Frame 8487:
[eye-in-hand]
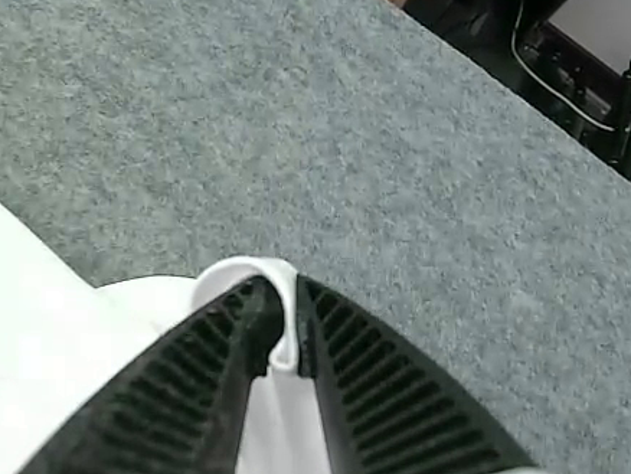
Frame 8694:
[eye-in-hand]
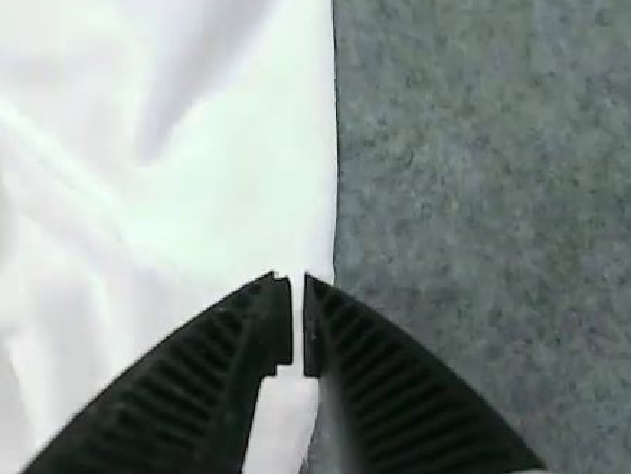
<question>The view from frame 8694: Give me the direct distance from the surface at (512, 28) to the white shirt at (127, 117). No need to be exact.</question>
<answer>0.12 metres.</answer>
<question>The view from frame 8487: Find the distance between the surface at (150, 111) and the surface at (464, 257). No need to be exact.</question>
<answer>0.14 metres.</answer>
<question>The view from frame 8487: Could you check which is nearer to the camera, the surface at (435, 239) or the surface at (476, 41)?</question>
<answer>The surface at (435, 239).</answer>
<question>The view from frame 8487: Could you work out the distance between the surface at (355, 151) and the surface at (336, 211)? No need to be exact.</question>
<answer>0.03 metres.</answer>
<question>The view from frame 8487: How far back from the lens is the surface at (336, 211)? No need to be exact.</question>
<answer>0.26 metres.</answer>
